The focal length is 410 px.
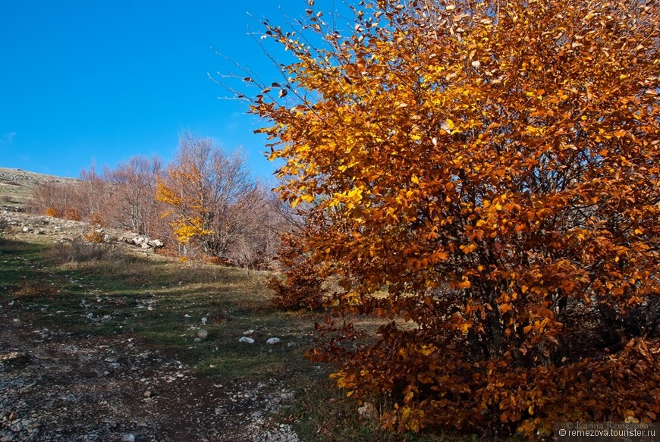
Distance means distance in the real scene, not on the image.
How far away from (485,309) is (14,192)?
61.0 metres

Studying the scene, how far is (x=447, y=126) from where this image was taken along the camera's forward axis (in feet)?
9.47

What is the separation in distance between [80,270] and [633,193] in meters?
13.9

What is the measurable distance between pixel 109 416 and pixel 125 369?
1392 mm

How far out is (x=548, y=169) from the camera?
3.28 metres

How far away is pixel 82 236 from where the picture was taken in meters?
19.7

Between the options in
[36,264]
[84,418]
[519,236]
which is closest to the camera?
[519,236]

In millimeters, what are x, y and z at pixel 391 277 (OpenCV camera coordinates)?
(485, 446, 3270)

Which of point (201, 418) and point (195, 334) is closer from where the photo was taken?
point (201, 418)

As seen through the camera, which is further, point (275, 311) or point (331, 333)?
point (275, 311)

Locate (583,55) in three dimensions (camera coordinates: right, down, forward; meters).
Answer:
(2.01, -1.31, 3.26)

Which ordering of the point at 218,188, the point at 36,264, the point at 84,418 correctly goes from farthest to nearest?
the point at 218,188
the point at 36,264
the point at 84,418

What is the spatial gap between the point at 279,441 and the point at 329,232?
7.18 feet

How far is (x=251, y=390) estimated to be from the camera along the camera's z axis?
518cm

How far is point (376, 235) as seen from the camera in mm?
3221

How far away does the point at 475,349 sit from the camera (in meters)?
4.02

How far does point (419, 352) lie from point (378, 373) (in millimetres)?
435

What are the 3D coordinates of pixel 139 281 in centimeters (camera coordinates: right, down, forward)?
(-568, 181, 1230)

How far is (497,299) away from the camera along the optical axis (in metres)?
3.27

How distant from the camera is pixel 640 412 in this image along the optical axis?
297cm

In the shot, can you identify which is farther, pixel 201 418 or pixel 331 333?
pixel 331 333

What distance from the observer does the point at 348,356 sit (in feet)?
13.2

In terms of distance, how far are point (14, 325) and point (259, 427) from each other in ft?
16.6
